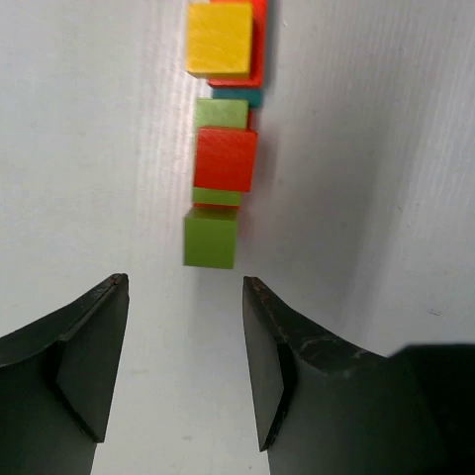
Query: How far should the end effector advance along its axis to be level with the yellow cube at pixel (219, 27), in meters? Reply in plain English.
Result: Depth-wise, along the approach, the yellow cube at pixel (219, 27) lies in front of the fingers by 0.072 m.
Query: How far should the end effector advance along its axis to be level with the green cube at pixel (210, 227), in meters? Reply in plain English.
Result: Depth-wise, along the approach, the green cube at pixel (210, 227) lies in front of the fingers by 0.037 m.
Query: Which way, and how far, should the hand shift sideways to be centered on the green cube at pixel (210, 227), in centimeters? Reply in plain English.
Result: The off-center distance of the green cube at pixel (210, 227) from the gripper centerline is 1.1 cm right.
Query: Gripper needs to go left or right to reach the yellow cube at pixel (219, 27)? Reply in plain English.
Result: The yellow cube at pixel (219, 27) lies to the gripper's right.
